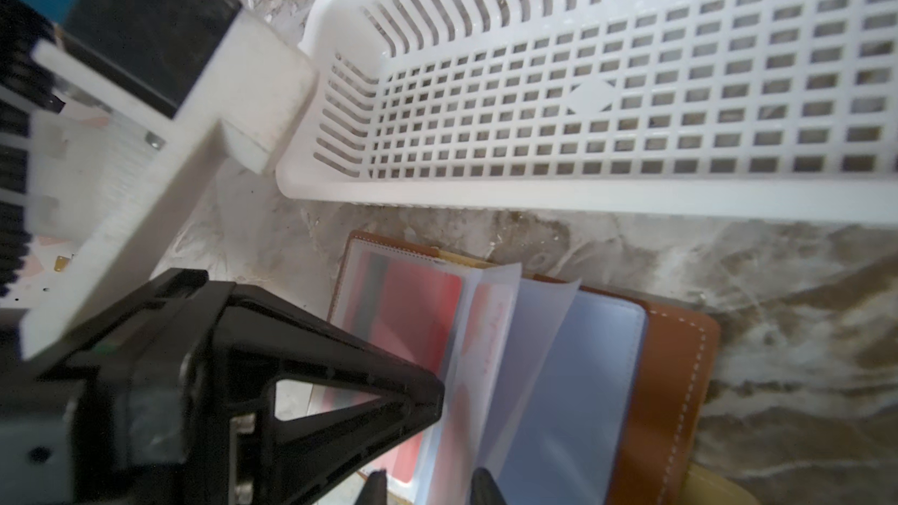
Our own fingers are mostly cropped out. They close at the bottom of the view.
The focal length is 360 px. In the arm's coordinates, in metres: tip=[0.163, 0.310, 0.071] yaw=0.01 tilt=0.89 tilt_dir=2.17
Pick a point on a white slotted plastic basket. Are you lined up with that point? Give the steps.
White slotted plastic basket: pixel (714, 88)
Spot straight below the gripper: (499, 457)
Offset right in the image ≈ 0.080 m
Offset up in the image ≈ 0.110 m
Image right, in the arm's axes = (cos(yaw), sin(yaw)) = (cos(0.01), sin(0.01)) = (1.000, 0.010)
Image up, in the arm's axes = (-sin(yaw), cos(yaw)) = (-0.010, 1.000)
Move = offset right × image right + offset up × image up = 0.080 × (1.000, 0.010) + 0.110 × (-0.010, 1.000) = (0.079, 0.111) m
Goal = tip + move = (0.163, 0.310) + (0.079, 0.111) = (0.242, 0.421) m
Distance to move = √(0.079² + 0.111²) = 0.136 m
Lined up (within 0.02 m)? 0.136 ≥ 0.02, so no
